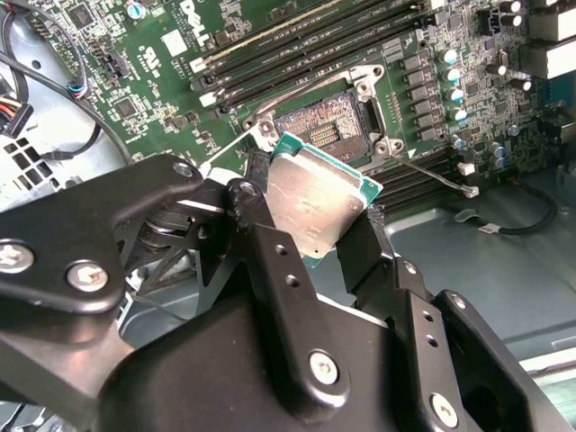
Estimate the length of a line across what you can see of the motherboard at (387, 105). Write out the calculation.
Actual size ≈ 32.5 cm
Edges: (93, 105), (560, 105)
Size in the image = 560 − 93 = 467 px
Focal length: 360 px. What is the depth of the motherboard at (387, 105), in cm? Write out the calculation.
Depth = focal length × actual size ÷ size in the image = 360 × 32.5 ÷ 467 = 25.1 cm
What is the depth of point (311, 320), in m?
0.072
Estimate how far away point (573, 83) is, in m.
0.228
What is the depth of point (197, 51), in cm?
23.0
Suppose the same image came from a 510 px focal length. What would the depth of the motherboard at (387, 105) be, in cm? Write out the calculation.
Depth = focal length × actual size ÷ size in the image = 510 × 32.5 ÷ 467 = 35.5 cm
